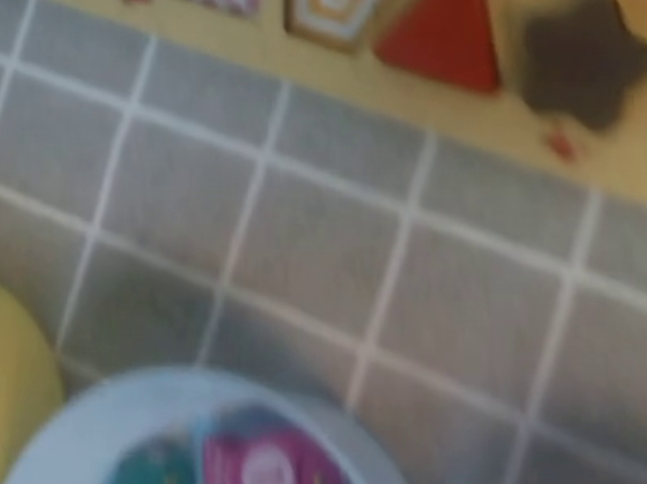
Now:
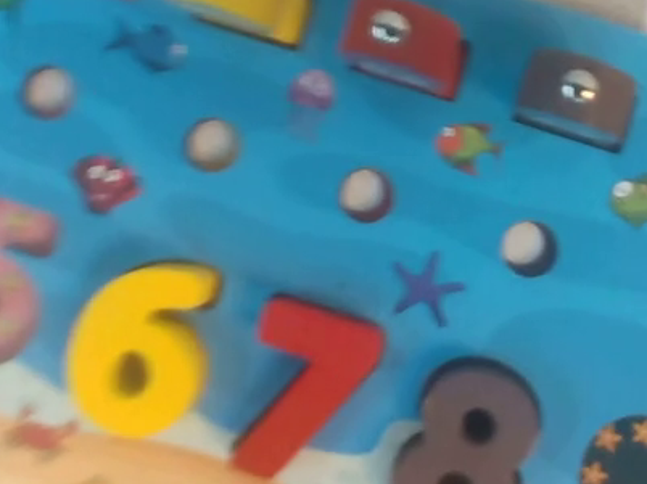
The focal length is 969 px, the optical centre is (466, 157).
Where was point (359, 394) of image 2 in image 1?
out of view
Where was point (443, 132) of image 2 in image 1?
out of view
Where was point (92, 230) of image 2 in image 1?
out of view
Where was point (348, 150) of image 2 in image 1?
out of view
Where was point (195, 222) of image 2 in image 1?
out of view
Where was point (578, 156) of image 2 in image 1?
out of view
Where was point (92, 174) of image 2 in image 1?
out of view
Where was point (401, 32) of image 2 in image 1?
out of view
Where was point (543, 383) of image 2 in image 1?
out of view
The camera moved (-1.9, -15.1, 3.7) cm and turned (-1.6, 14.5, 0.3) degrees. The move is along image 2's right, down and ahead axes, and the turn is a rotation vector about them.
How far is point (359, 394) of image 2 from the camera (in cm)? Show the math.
In image 1: out of view, so can't triangulate
Estimated depth ≈ 22.2 cm
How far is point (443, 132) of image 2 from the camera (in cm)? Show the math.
In image 1: out of view, so can't triangulate
Estimated depth ≈ 21.5 cm
